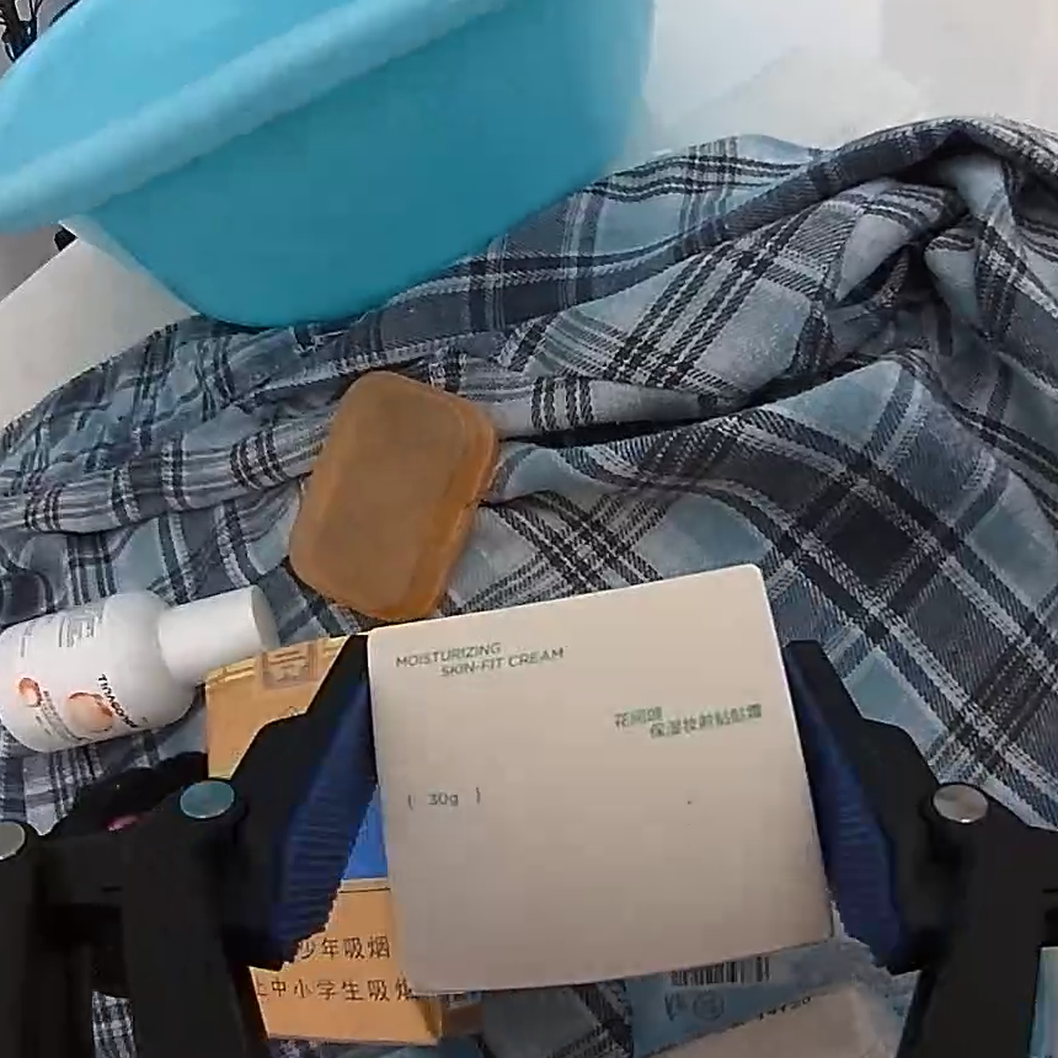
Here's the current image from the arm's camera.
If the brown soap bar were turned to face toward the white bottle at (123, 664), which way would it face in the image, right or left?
Left
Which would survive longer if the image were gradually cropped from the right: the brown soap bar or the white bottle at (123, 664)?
The white bottle
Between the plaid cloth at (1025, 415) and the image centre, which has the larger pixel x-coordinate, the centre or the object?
The object
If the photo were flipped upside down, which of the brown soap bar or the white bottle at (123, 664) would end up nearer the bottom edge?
The brown soap bar
